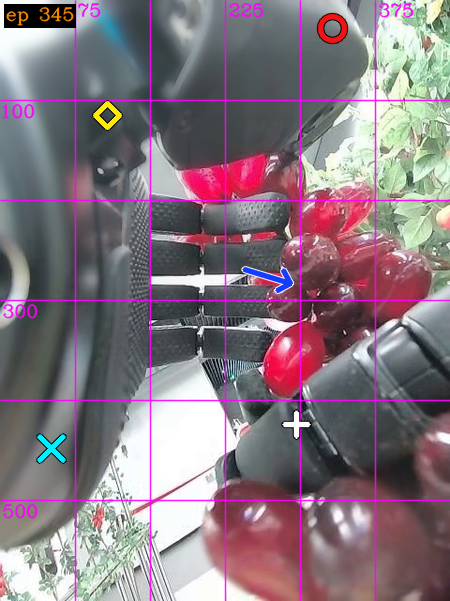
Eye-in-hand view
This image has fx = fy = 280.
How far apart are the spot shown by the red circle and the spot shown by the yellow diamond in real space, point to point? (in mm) About 53 mm.
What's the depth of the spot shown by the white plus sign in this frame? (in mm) About 70 mm.
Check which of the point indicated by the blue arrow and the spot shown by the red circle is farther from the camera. The point indicated by the blue arrow.
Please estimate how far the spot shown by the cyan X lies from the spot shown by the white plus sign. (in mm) About 52 mm.
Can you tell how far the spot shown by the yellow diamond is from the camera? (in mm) About 54 mm.
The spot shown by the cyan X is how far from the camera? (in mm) About 46 mm.
